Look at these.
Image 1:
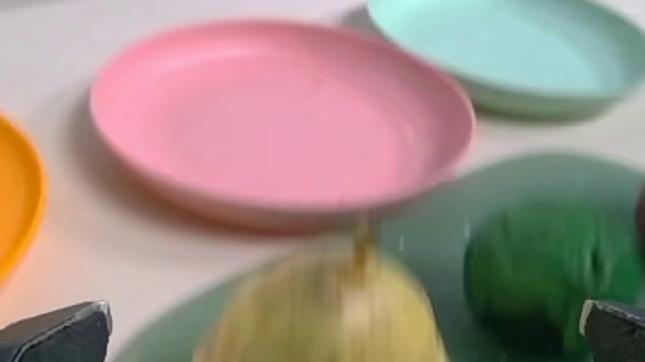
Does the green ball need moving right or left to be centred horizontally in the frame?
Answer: Left.
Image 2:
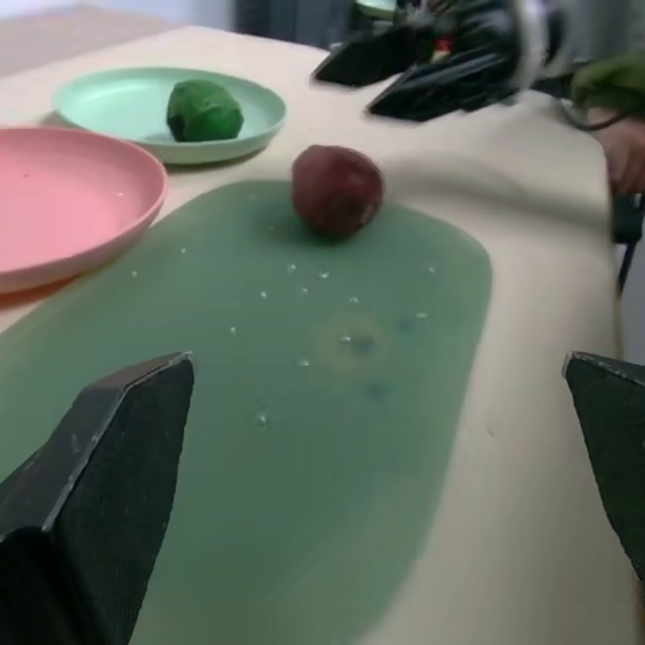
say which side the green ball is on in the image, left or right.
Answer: Left.
